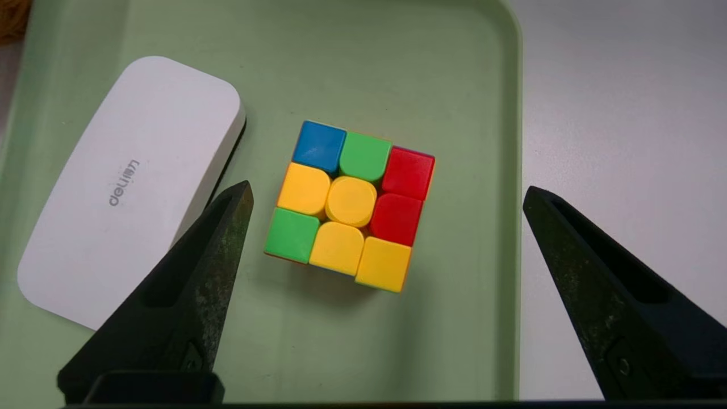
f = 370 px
Prompt: Confirm or deny: the multicoloured puzzle cube seen at (344, 223) is wider than 7 centimeters. Format: JSON
Response: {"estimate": false}

